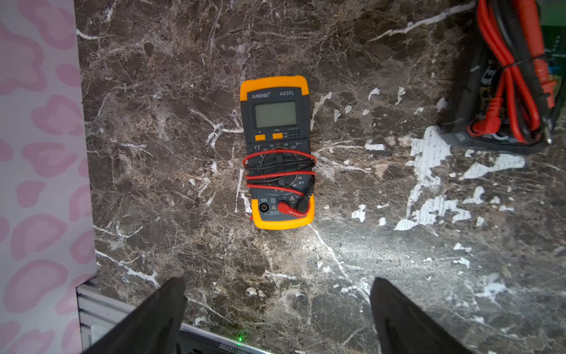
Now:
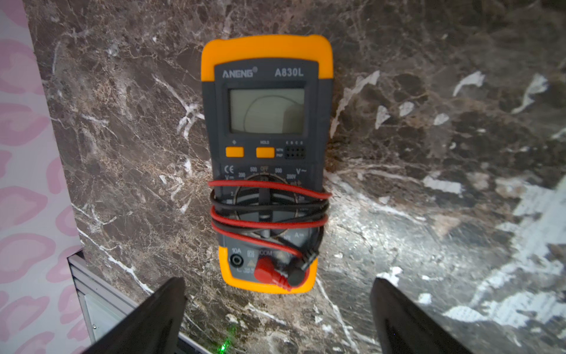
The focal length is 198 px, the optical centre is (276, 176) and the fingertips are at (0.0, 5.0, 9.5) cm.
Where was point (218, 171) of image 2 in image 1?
[251, 149]
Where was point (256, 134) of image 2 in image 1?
[271, 126]
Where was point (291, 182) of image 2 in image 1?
[293, 150]
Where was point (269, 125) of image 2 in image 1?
[278, 121]
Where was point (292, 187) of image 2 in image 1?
[295, 151]
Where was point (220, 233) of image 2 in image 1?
[253, 189]
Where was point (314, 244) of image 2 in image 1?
[311, 186]
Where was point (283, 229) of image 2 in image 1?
[292, 176]
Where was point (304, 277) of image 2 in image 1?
[307, 207]
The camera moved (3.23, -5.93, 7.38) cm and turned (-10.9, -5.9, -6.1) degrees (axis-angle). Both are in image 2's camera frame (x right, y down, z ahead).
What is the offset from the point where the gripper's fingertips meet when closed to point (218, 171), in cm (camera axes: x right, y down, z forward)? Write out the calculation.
In image 1: (251, 149)
Lens distortion: small
With the camera's turn undone = (251, 149) rotated by (10.9, 5.9, 6.1) degrees = (276, 108)
Shift in y = 108 - 171 = -63 px
Pixels from centre = 108 - 176 = -68 px
Depth = (focal length * move down - pixels from centre * move ahead) / shift = (198 * (-5.93) - (-68) * 7.38) / (-63) = (-1174.14 - (-501.84)) / (-63) = -672.3 / (-63) = 10.7 cm
Right of the camera = (x - centre x) * depth / focal length = (218 - 276) * 10.7 / 198 = -3.1 cm
Down from the camera = (y - centre y) * depth / focal length = (171 - 176) * 10.7 / 198 = -0.3 cm
From the fingertips = (right, down, depth) - fingertips = (-3.1, -0.3, 10.7) - (0.0, 5.0, 9.5) = (-3.1, -5.3, 1.2) cm
Would closing now pinch that exact spot? no
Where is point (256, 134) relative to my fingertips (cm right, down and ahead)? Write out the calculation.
In image 1: (271, 126)
Lens distortion: small
With the camera's turn undone = (271, 126) rotated by (10.9, 5.9, 6.1) degrees = (300, 84)
Shift in y = 84 - 134 = -50 px
Pixels from centre = 84 - 176 = -92 px
Depth = (focal length * move down - pixels from centre * move ahead) / shift = (198 * (-5.93) - (-92) * 7.38) / (-50) = (-1174.14 - (-678.96)) / (-50) = -495.18 / (-50) = 9.9 cm
Right of the camera = (x - centre x) * depth / focal length = (256 - 276) * 9.9 / 198 = -1.0 cm
Down from the camera = (y - centre y) * depth / focal length = (134 - 176) * 9.9 / 198 = -2.1 cm
From the fingertips = (right, down, depth) - fingertips = (-1.0, -2.1, 9.9) - (0.0, 5.0, 9.5) = (-1.0, -7.1, 0.4) cm
Would closing now pinch that exact spot? no
